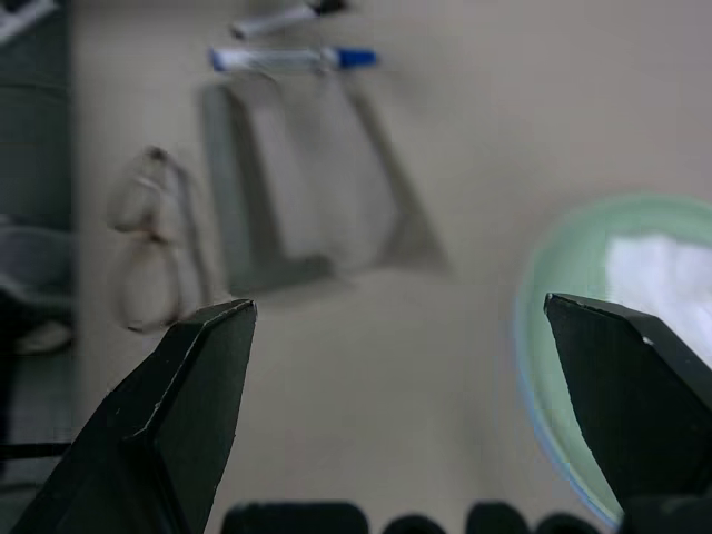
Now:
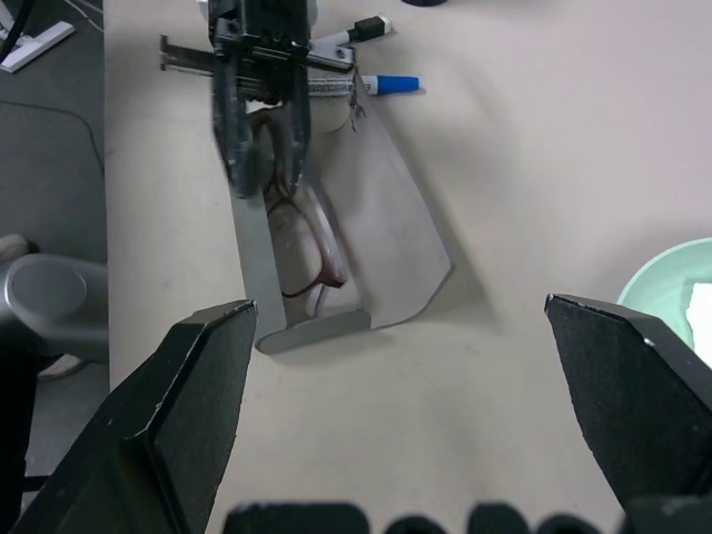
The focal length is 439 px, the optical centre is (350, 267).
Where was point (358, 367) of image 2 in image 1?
[318, 310]
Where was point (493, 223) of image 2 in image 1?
[446, 179]
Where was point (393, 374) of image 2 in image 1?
[350, 315]
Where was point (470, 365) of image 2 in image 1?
[420, 306]
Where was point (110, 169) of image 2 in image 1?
[83, 136]
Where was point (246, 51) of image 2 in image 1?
moved
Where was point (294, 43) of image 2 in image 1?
moved
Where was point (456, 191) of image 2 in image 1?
[412, 151]
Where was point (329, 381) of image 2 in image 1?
[292, 322]
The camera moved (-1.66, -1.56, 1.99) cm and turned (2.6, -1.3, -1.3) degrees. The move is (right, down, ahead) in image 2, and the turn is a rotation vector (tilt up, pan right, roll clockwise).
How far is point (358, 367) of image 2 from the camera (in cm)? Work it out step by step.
Same point in image 1: (318, 310)
Lens distortion: small
Corrected for the turn = (318, 310) rotated by (-2.6, 1.3, 1.3) degrees = (327, 330)
Disparity in y = 330 - 367 = -37 px
Pixels from centre = 330 - 267 = 63 px
Depth = (focal length × move down - pixels from centre × move ahead) / disparity = (439 × (-1.56) - 63 × 1.99) / (-37) = (-684.84 - 125.37) / (-37) = -810.21 / (-37) = 21.9 cm
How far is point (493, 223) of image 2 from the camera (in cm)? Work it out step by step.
Same point in image 1: (446, 179)
Lens distortion: small
Corrected for the turn = (446, 179) rotated by (-2.6, 1.3, 1.3) degrees = (457, 201)
Disparity in x = 457 - 493 = -36 px
Pixels from centre = 457 - 350 = 107 px
Depth = (focal length × move right - pixels from centre × move ahead) / disparity = (439 × (-1.66) - 107 × 1.99) / (-36) = (-728.74 - 212.93) / (-36) = -941.67 / (-36) = 26.2 cm
